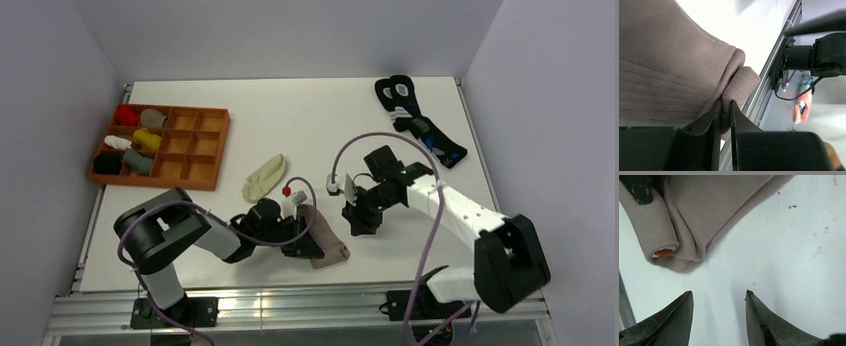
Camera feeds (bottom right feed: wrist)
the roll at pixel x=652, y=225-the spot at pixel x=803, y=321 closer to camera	The roll at pixel x=652, y=225.
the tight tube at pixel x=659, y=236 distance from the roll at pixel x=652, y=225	1 cm.
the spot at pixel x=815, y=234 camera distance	19 cm.
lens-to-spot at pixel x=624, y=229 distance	21 cm.
